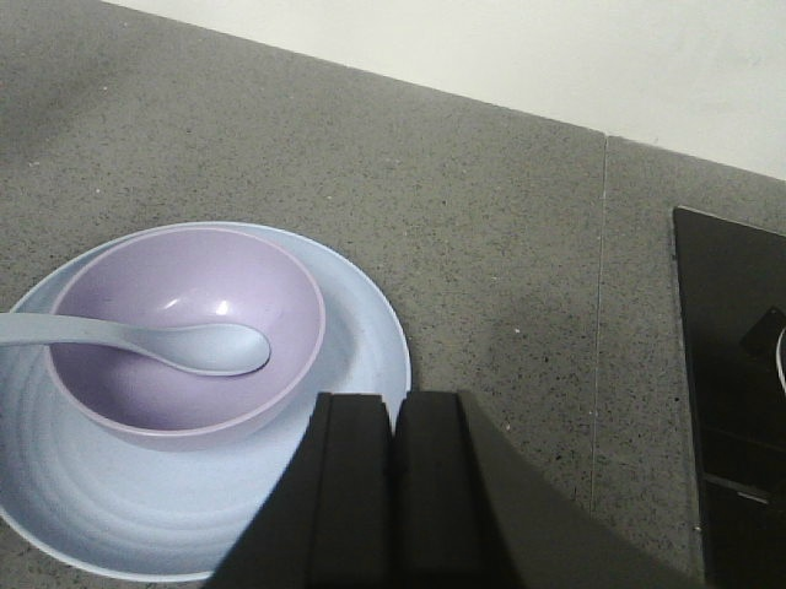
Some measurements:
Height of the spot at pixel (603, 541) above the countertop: 23.9 centimeters
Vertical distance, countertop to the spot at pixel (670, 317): 0.0 centimeters
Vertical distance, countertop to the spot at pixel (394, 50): 2.7 centimeters
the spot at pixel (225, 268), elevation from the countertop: 4.2 centimeters
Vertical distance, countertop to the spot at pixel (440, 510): 22.7 centimeters
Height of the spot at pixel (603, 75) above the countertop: 5.5 centimeters
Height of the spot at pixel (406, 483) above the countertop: 22.4 centimeters
